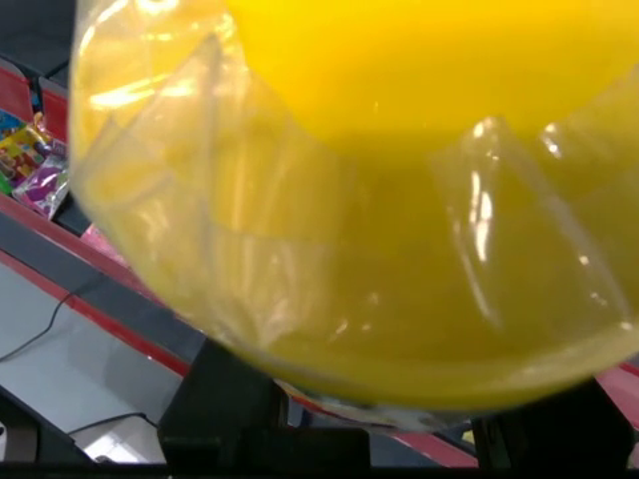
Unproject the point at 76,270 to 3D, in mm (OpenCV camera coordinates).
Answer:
(-633, 82, 1168)

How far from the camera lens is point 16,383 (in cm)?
111.1

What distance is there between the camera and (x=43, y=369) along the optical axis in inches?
44.07

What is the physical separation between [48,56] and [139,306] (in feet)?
2.740

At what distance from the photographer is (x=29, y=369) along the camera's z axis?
1120 mm

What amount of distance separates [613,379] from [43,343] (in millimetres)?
1269

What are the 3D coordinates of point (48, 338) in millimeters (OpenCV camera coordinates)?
(-696, 256, 1154)

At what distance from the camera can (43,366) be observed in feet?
3.684

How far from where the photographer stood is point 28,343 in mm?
1149

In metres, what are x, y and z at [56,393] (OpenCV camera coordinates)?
(-0.641, 0.377, 1.094)

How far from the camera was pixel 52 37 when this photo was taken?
403 mm

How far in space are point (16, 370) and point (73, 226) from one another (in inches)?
22.95

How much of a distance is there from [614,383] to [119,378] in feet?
3.649

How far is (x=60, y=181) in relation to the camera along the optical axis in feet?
2.648

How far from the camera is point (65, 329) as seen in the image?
3.816 ft

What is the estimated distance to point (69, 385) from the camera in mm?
1101
